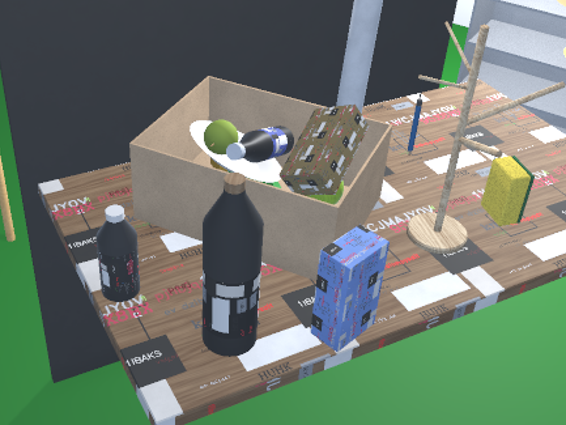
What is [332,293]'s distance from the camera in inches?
46.49

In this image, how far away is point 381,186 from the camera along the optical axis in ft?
5.11

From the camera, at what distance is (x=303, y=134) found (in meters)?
1.40

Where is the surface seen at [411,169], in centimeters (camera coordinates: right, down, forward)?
(27.5, -9.3, 166.9)

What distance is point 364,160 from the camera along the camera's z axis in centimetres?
154.5

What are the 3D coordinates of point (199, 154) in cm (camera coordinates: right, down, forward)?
(-18.1, -12.4, 165.6)

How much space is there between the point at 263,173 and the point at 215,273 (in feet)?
1.34

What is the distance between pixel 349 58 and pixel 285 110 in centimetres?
16.8

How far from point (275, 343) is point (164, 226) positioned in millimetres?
350

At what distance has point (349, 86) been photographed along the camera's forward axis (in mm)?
1514

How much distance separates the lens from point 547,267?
1.44m

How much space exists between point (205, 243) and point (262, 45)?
835 millimetres

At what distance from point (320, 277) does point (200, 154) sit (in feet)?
1.88

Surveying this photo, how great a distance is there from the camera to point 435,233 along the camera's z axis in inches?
58.04

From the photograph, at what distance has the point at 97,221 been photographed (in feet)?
4.78

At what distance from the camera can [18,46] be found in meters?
1.51

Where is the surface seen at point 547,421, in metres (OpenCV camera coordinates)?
(0.710, 0.563, 2.124)
